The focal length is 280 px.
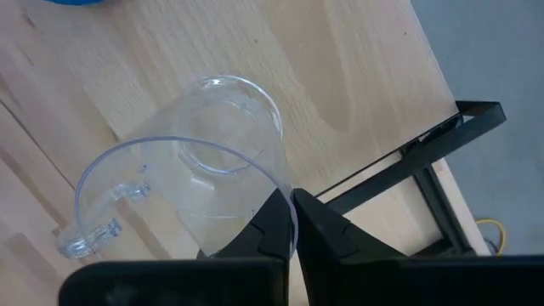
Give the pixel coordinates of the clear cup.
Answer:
(191, 161)

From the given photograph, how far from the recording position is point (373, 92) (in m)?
0.174

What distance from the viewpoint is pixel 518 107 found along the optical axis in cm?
111.0

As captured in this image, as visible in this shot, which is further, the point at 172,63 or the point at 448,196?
the point at 448,196

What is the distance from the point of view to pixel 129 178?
0.185m

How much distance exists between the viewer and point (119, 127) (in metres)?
0.173

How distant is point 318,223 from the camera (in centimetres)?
7.7

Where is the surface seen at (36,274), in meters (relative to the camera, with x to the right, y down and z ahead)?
(-0.300, 0.157, 0.350)

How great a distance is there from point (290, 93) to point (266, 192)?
0.218 ft

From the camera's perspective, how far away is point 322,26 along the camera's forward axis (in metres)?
0.166

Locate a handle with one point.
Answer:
[93,216]

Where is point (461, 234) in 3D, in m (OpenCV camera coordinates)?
(0.224, 0.097, 0.322)

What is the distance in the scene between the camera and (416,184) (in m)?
0.334

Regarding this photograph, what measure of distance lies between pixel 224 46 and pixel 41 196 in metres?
0.320

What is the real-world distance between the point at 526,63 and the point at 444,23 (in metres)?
0.372

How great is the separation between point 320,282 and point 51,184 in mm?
376

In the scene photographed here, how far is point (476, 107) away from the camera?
6.37 inches

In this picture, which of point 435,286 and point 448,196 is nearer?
point 435,286

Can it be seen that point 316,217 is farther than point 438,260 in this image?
Yes
